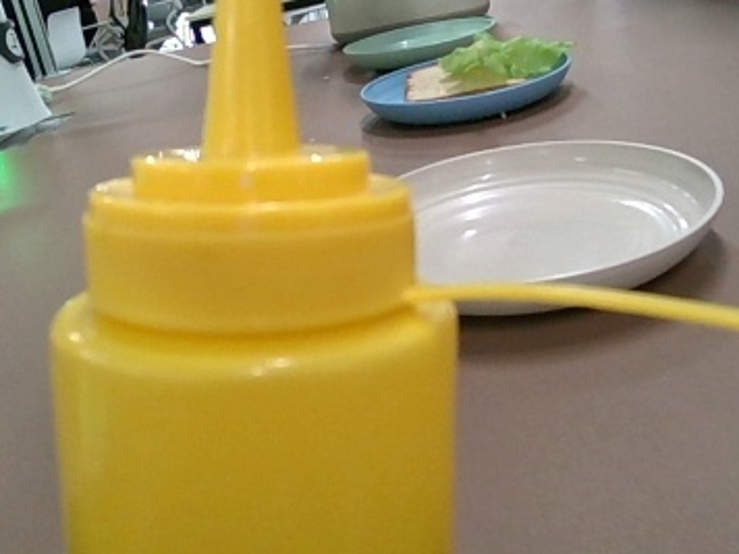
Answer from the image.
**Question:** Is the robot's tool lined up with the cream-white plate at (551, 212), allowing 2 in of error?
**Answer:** Nope.

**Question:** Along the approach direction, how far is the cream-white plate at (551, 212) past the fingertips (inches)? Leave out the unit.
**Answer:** 11.6

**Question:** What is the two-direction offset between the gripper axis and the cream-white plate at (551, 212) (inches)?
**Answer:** 5.1 right; 1.3 up

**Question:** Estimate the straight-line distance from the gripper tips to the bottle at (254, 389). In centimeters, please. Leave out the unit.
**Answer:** 9.3

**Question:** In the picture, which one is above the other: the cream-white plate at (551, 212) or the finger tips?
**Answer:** The cream-white plate at (551, 212).

